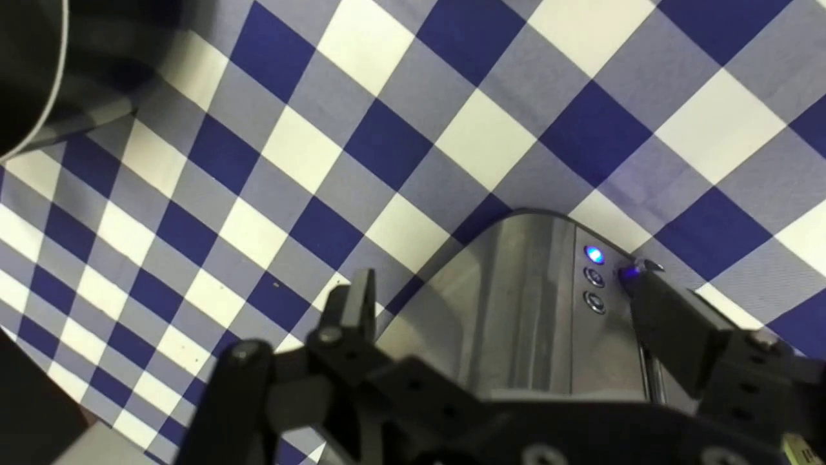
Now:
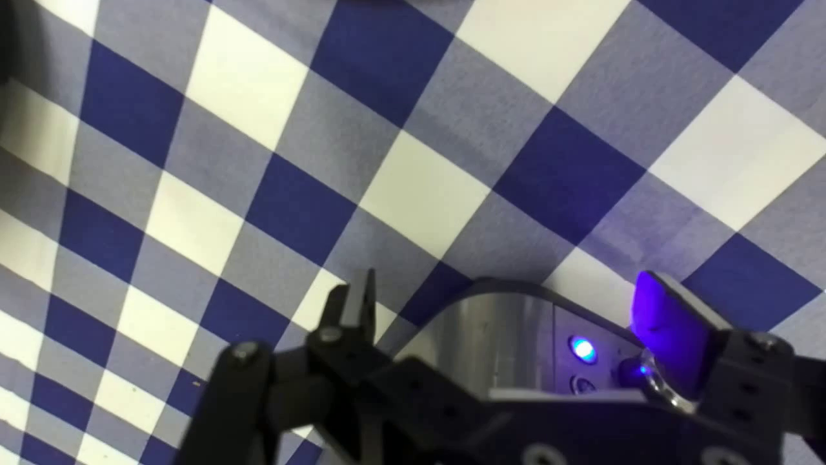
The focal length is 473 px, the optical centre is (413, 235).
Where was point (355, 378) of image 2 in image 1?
on the gripper
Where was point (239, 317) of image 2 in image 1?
[323, 229]
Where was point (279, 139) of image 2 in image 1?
[383, 87]
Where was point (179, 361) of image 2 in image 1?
[265, 265]
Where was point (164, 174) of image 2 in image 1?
[286, 108]
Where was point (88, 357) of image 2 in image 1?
[188, 257]
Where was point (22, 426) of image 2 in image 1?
[116, 314]
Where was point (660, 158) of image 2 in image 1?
[664, 125]
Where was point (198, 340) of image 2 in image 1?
[285, 247]
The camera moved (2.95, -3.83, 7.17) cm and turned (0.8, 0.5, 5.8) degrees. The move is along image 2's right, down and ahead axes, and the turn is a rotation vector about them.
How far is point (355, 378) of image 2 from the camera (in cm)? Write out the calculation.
Match in image 1: it moves with the camera, so can't triangulate
Depth ≈ 10.0 cm
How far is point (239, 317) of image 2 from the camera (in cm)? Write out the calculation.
Match in image 1: (323, 229)
Lens distortion: small
Corrected for the turn = (323, 229) rotated by (-0.8, -0.5, -5.8) degrees = (319, 245)
Shift in x = 319 − 239 = 80 px
Pixels from centre = 319 − 413 = -94 px
Depth = (focal length × move right − pixels from centre × move ahead) / shift = (473 × 2.95 − (-94) × 7.17) / 80 = (1395.35 − (-673.98)) / 80 = 2069.33 / 80 = 25.9 cm
